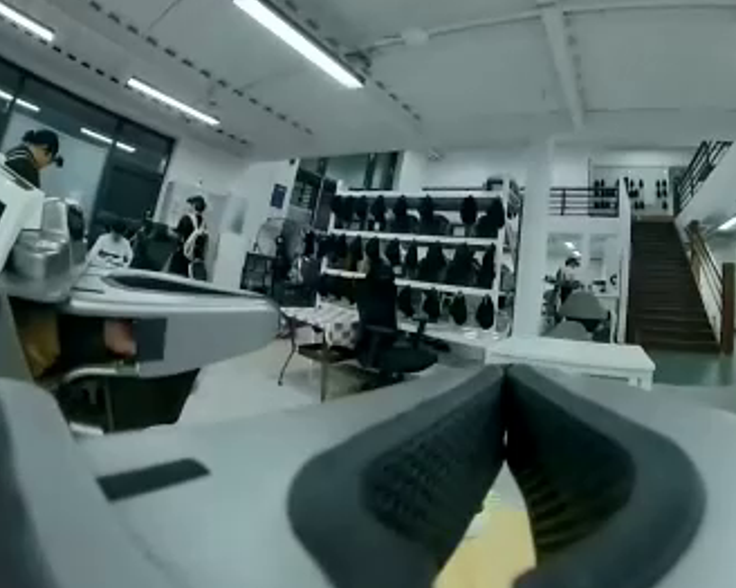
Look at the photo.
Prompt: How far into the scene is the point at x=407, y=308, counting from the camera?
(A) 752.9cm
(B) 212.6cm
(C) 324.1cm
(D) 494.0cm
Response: C

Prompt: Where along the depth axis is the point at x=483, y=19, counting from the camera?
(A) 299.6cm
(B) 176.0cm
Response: B

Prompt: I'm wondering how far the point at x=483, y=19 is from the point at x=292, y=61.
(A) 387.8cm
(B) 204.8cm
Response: B

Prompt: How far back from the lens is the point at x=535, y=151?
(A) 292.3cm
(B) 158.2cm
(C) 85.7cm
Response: A

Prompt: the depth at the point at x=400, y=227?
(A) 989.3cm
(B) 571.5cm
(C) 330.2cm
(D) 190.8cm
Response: C

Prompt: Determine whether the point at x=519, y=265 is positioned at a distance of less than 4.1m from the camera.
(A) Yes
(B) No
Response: A

